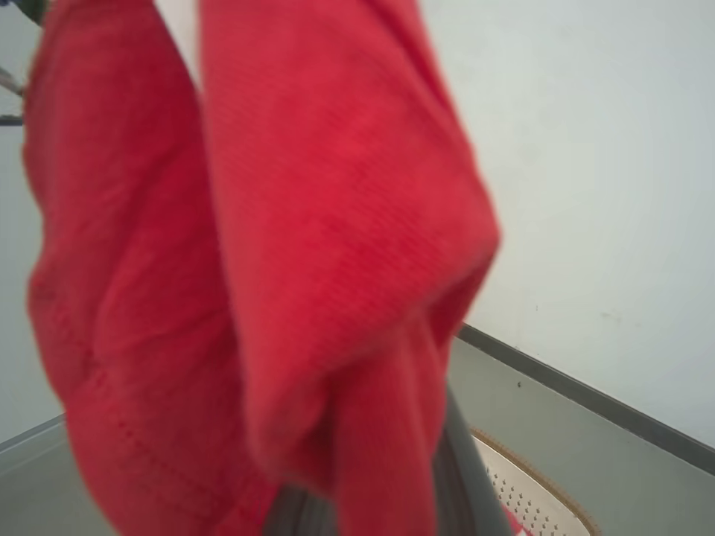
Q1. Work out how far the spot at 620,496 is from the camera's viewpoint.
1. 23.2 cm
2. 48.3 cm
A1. 2.

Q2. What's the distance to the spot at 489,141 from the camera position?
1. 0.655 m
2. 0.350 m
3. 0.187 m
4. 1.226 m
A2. 1.

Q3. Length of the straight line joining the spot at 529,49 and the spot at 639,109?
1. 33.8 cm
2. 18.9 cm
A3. 2.

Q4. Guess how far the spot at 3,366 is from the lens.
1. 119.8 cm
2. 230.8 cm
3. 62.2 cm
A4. 3.

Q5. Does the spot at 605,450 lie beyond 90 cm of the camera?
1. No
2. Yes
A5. 1.

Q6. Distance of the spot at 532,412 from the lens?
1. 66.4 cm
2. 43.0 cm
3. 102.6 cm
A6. 1.

